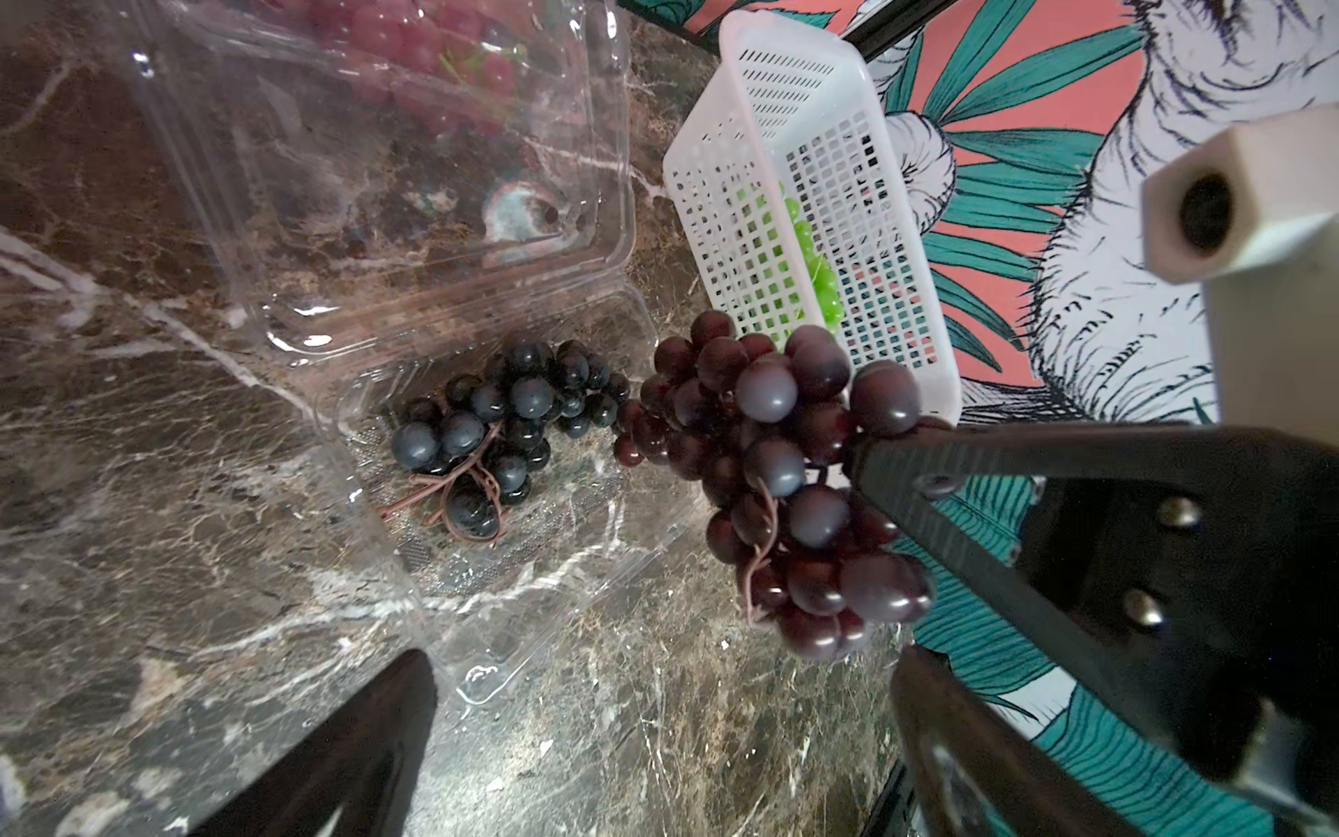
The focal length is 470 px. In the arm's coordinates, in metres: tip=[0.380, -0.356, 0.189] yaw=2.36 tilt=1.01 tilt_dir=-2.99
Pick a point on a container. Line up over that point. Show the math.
Container: at (397, 144)
Going straight down, the gripper lands at: (403, 606)
Gap right in the picture: about -0.034 m
Gap up in the picture: about 0.213 m
Picture right, in the arm's axes = (cos(yaw), sin(yaw)) = (cos(2.36), sin(2.36)) = (-0.710, 0.704)
Picture up, in the arm's axes = (-sin(yaw), cos(yaw)) = (-0.704, -0.710)
Move = gap right * picture right + gap up * picture up = -0.034 * (-0.710, 0.704) + 0.213 * (-0.704, -0.710) = (-0.126, -0.175) m
Goal = tip + move = (0.380, -0.356) + (-0.126, -0.175) = (0.254, -0.531) m
Distance to move = sqrt((-0.126)^2 + (-0.175)^2) = 0.216 m
Lined up to begin with (within 0.02 m)? 0.216 >= 0.02, so no
